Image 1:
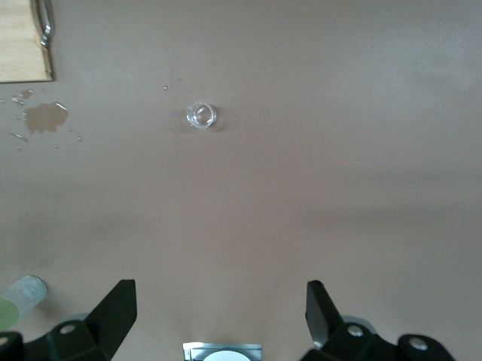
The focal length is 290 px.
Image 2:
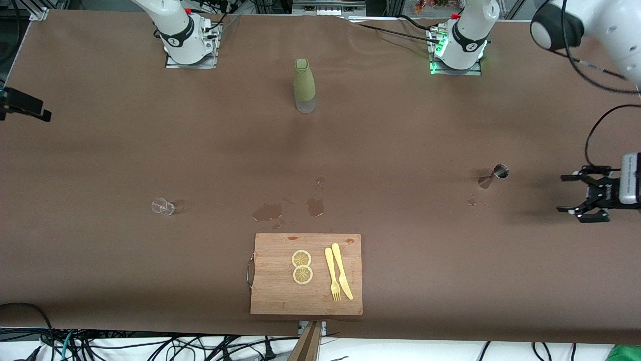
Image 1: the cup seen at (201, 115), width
The cup seen at (201, 115): about 2.5 in.
